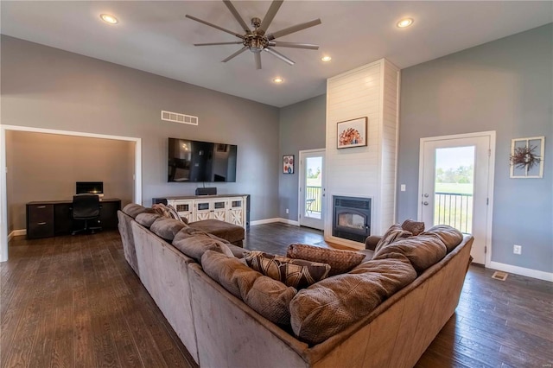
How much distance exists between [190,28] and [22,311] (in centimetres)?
377

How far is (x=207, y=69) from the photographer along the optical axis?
180 inches

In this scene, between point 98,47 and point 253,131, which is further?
point 253,131

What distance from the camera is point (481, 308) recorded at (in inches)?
95.3

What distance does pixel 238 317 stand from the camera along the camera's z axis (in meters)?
1.03

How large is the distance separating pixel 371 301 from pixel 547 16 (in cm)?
451

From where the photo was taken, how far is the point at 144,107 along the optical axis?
482 centimetres

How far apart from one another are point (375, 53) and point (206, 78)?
3.32 m

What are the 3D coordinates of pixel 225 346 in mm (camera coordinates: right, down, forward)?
(-256, 811, 1172)

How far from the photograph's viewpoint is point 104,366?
1625 millimetres

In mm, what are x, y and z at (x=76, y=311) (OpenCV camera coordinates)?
(-1923, 1225, 2262)

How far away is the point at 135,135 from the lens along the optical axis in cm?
472

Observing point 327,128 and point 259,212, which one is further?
point 259,212

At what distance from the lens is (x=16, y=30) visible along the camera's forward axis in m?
3.47

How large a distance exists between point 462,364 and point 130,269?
12.3 ft

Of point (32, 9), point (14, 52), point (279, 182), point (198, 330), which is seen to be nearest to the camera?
point (198, 330)

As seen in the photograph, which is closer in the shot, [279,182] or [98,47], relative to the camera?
[98,47]

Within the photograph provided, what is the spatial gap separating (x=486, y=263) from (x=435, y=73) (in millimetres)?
3200

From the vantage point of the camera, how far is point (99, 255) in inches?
152

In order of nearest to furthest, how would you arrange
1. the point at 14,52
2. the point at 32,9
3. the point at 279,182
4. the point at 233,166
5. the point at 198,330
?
the point at 198,330, the point at 32,9, the point at 14,52, the point at 233,166, the point at 279,182

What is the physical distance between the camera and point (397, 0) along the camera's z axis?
2.70m

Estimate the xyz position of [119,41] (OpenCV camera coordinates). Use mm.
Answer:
(-2475, -2244, 3713)

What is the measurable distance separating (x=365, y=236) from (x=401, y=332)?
341 cm
